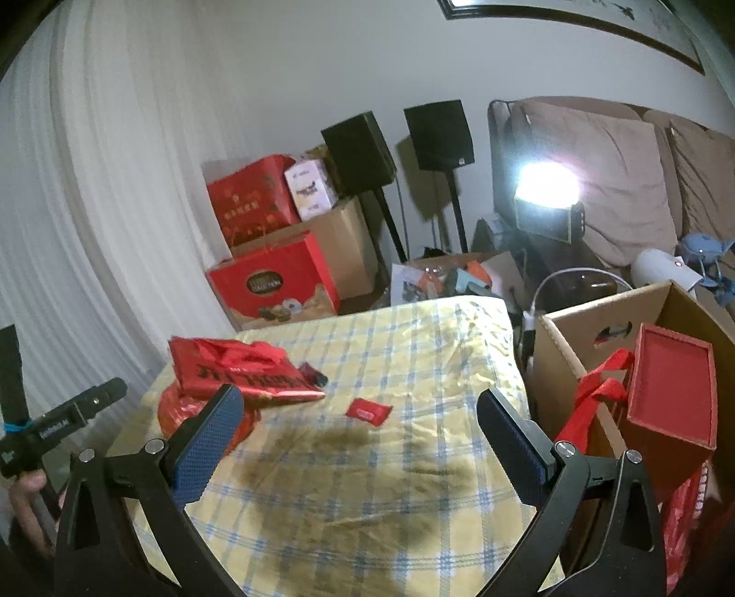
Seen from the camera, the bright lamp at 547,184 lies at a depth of 42 cm.
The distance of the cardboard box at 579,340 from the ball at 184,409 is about 42 cm.
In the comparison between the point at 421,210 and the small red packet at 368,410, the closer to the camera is the small red packet at 368,410.
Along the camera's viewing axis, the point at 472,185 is 93 cm out.
